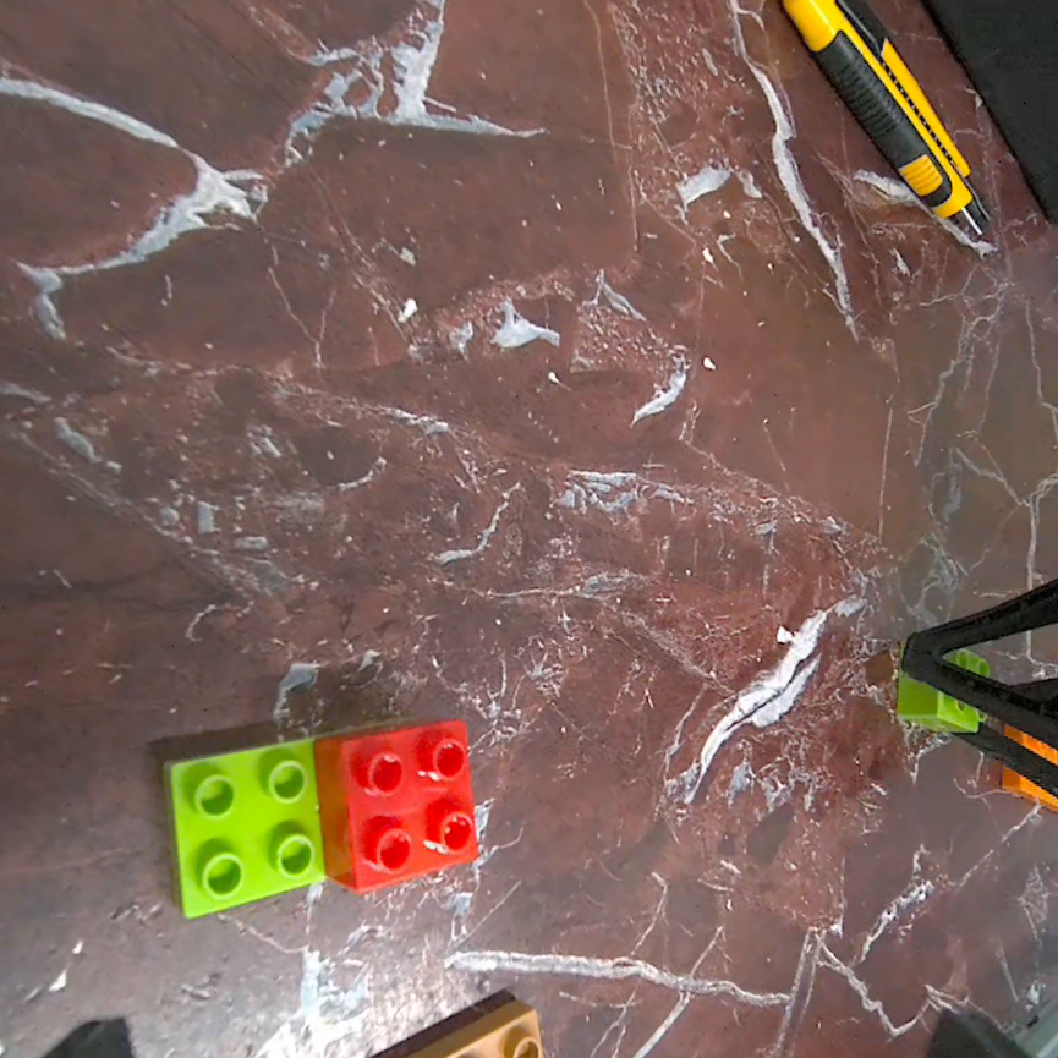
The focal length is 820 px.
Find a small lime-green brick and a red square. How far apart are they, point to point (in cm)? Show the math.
Small lime-green brick: at (250, 847), depth ≈ 18.7 cm
Red square: at (396, 780), depth ≈ 18.5 cm
Gap in the image plane ≈ 3.7 cm
Depth gap = 18.7 − 18.5 = 0.2 cm
Straight-line distance = √(gap in the image plane² + depth gap²) = √(3.7² + 0.2²) = 3.7 cm
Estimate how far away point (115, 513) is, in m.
0.187
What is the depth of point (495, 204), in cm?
25.7
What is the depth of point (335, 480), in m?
0.218
